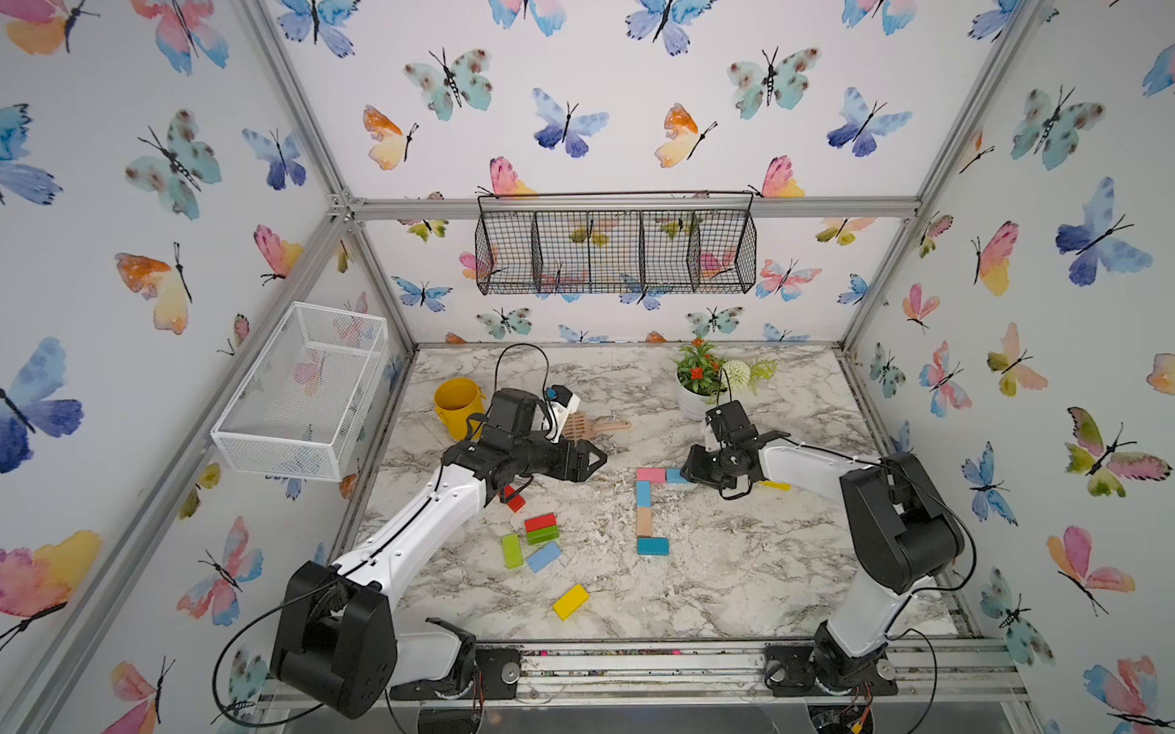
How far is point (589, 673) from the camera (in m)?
0.766
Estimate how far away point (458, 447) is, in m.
0.609
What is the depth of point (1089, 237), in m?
0.637
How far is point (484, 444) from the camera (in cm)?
64.9
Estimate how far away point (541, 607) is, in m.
0.824
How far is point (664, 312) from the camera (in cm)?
119.1
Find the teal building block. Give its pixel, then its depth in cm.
(647, 547), 89.6 cm
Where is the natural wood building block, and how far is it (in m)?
(644, 515), 0.923 m
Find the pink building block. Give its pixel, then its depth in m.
(656, 475), 0.979 m
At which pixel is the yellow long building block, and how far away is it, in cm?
(568, 604), 82.4 cm
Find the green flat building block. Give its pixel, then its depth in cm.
(544, 534), 88.7 cm
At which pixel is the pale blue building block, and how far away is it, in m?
(546, 555), 0.880 m
